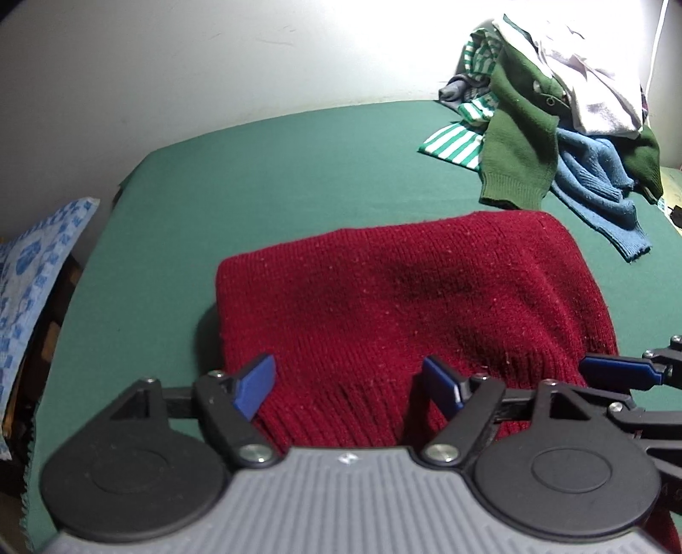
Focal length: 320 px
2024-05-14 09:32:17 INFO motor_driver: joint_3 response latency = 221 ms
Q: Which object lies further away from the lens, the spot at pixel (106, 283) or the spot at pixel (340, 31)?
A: The spot at pixel (340, 31)
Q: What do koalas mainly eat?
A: Koalas mainly eat eucalyptus leaves.
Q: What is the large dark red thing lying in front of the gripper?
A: It is a piece of knitted clothing or fabric with a ribbed edge.
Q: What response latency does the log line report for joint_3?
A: The log line reports a response latency of 221 ms.
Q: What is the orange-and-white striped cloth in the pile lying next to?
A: The striped cloth is green and white, not orange; it's next to a green knit garment.
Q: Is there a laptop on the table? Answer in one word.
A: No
